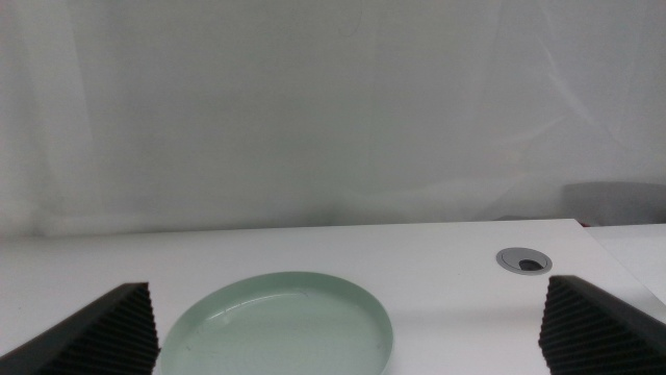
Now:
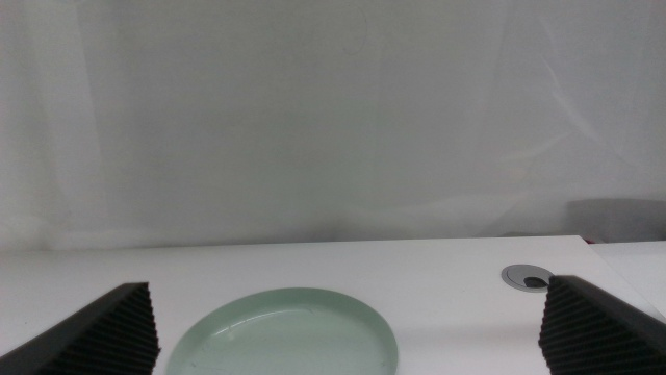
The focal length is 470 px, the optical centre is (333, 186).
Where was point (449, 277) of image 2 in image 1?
[444, 260]
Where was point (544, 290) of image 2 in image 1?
[540, 274]
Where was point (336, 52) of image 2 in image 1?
[331, 33]
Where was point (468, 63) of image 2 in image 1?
[465, 44]
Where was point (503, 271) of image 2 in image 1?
[498, 254]
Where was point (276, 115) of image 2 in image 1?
[270, 98]
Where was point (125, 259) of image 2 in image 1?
[119, 245]
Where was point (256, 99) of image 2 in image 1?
[250, 82]
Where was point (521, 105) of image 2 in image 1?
[518, 88]
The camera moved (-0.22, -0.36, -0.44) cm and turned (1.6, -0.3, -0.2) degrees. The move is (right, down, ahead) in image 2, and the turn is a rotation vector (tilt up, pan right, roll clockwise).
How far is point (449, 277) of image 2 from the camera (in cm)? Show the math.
Match in image 1: (444, 260)
Lens distortion: small
Without the rotation = (444, 260) rotated by (-1.6, 0.3, 0.2) degrees = (447, 274)
Disparity in y = 274 - 277 = -3 px, too small to triangulate
Depth by eye ≈ 52.3 cm
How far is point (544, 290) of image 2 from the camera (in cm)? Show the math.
Match in image 1: (540, 274)
Lens distortion: small
Without the rotation = (540, 274) rotated by (-1.6, 0.3, 0.2) degrees = (544, 289)
Disparity in y = 289 - 290 = -1 px, too small to triangulate
Depth by eye ≈ 49.6 cm
